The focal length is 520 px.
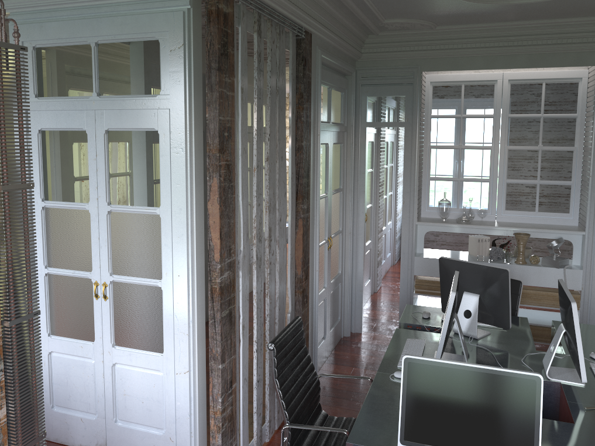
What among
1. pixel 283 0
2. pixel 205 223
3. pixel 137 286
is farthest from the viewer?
pixel 205 223

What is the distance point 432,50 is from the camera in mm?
4732

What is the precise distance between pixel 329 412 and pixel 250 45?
145 inches

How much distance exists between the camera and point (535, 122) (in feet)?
16.2

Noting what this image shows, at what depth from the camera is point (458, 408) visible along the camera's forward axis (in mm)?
1911

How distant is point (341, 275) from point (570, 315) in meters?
2.70

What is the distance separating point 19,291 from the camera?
155 centimetres

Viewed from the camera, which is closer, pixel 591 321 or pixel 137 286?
pixel 137 286

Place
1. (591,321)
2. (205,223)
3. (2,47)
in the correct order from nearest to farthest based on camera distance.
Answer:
(2,47)
(591,321)
(205,223)

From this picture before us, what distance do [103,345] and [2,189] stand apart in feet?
6.71

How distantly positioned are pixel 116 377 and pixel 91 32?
2100 mm

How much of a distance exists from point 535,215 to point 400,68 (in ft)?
6.41

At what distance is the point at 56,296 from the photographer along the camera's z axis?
3358 mm

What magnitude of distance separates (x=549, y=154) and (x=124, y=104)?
13.0 feet

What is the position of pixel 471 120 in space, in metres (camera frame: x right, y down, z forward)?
(1.74, -1.03, 5.12)

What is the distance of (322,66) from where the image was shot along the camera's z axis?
425 centimetres

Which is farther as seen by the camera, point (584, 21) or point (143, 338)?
point (584, 21)

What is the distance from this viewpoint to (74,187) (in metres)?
3.18

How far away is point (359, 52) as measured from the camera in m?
4.83

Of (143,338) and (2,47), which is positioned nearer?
(2,47)

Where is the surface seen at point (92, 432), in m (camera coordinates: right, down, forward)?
(-1.31, 1.34, 3.40)

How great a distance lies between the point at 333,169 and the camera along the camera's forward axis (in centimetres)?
472

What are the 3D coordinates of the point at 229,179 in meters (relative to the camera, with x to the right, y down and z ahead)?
(-0.35, -0.22, 2.62)
